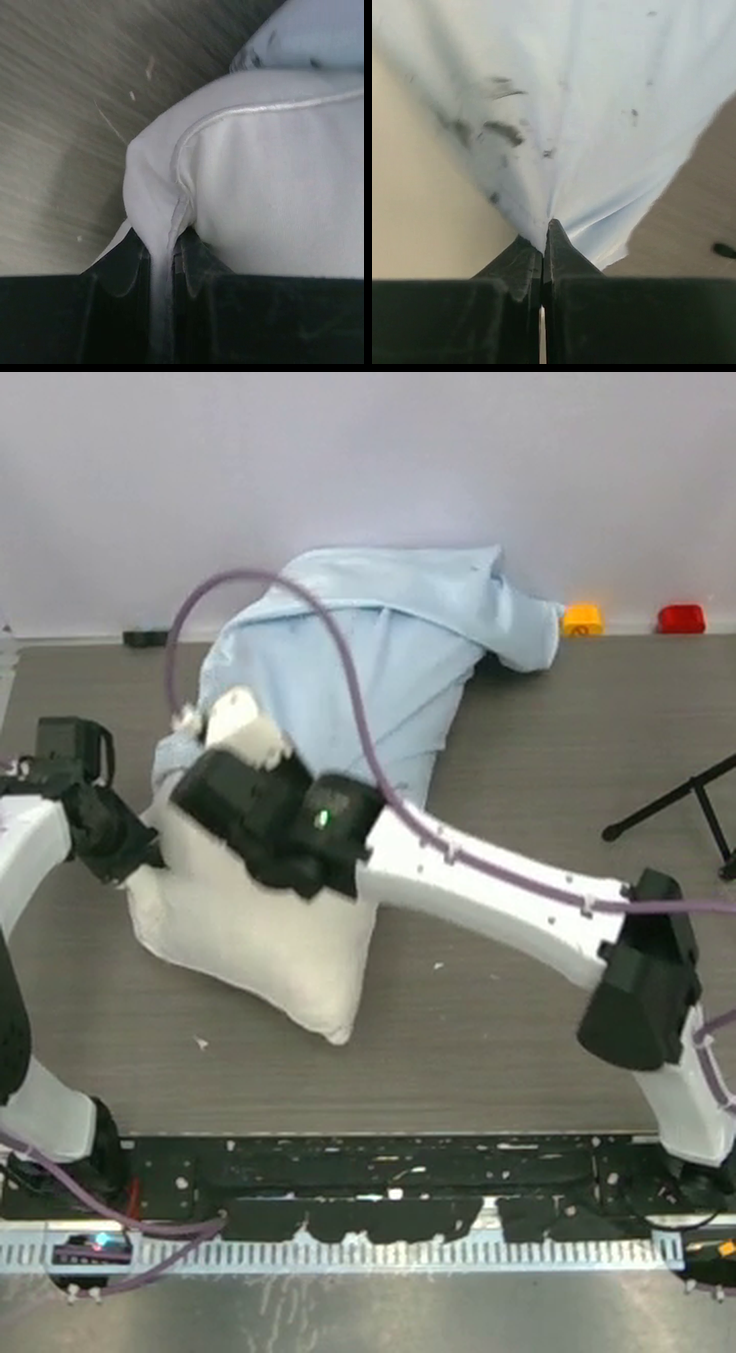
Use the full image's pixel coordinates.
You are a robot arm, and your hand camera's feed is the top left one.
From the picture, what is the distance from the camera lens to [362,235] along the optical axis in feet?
0.57

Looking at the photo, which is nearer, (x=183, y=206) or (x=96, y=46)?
(x=183, y=206)

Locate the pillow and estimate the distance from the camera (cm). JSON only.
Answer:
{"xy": [331, 190], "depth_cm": 17.1}

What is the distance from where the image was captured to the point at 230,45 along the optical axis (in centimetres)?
18.3

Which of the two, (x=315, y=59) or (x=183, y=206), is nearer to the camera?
(x=183, y=206)

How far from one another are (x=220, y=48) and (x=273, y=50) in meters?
0.03

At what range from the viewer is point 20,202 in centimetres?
18.7

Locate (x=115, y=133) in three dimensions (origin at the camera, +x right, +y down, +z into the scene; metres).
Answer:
(-0.038, -0.028, 0.185)

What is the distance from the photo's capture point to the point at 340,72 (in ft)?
0.62

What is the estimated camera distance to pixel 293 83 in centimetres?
17.3

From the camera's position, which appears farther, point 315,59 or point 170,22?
point 315,59

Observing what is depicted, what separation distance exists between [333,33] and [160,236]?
151mm

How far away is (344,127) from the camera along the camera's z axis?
17.9 cm

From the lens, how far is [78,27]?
0.15 meters

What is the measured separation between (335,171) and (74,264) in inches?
6.91

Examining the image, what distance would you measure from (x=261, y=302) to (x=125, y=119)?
0.534 ft

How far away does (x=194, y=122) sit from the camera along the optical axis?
14.6 centimetres

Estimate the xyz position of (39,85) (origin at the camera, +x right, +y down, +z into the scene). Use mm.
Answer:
(-70, -47, 158)
